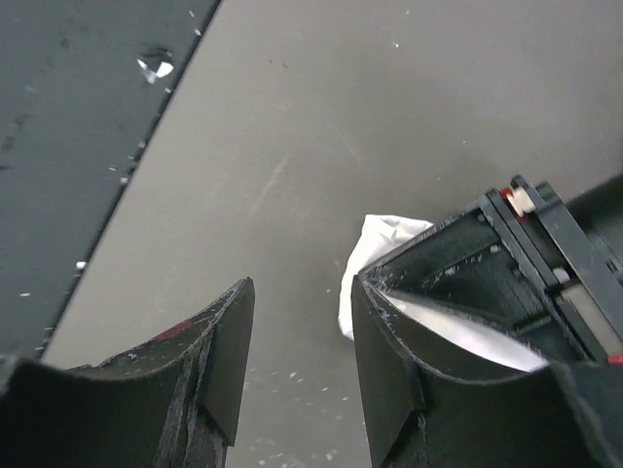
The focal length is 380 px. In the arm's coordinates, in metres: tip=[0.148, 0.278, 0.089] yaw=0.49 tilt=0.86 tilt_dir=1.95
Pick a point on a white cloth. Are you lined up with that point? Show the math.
White cloth: at (384, 231)
Spot straight below the gripper: (286, 268)
Error right in the picture ~ 0.057 m
Error up in the picture ~ 0.023 m
Picture right, in the arm's axes = (cos(yaw), sin(yaw)) = (cos(0.49), sin(0.49)) = (0.882, 0.471)
Picture up, in the arm's axes = (-sin(yaw), cos(yaw)) = (-0.471, 0.882)
Move = error right * picture right + error up * picture up = 0.057 * (0.882, 0.471) + 0.023 * (-0.471, 0.882) = (0.039, 0.047) m
New position = tip + move = (0.148, 0.278) + (0.039, 0.047) = (0.187, 0.325) m
Distance to move = sqrt(0.039**2 + 0.047**2) = 0.061 m
Lined up (within 0.02 m)? 0.061 >= 0.02, so no
